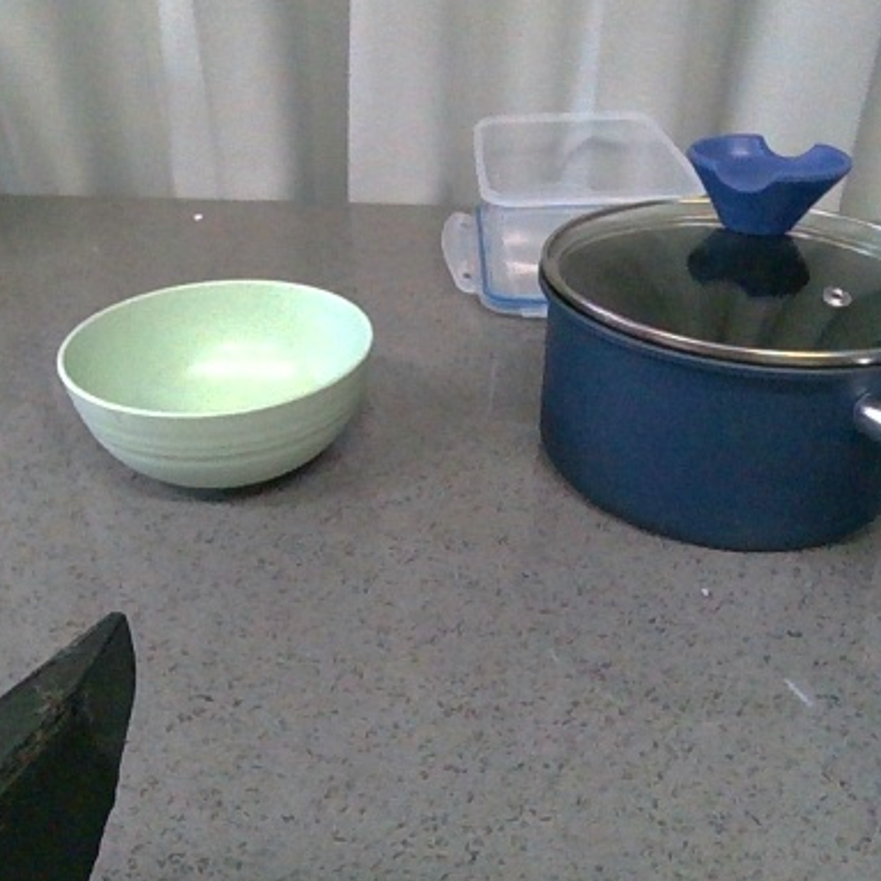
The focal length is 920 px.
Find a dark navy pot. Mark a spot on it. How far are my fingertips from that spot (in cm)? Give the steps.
Where the fingertips would meet: pixel (489, 640), depth ≈ 10.0 cm
Dark navy pot: pixel (744, 369), depth ≈ 31.1 cm
Ahead = object depth - fingertip depth = 31.1 - 10.0 = 21.1 cm
Right of the fingertips ≈ 10.3 cm
Down from the fingertips ≈ -4.5 cm
Straight-line distance = √(ahead² + right² + down²) = √(21.1² + 10.3² + (-4.5)²) = 23.9 cm
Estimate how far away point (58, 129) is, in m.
0.74
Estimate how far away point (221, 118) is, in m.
0.73
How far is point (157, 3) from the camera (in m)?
0.69
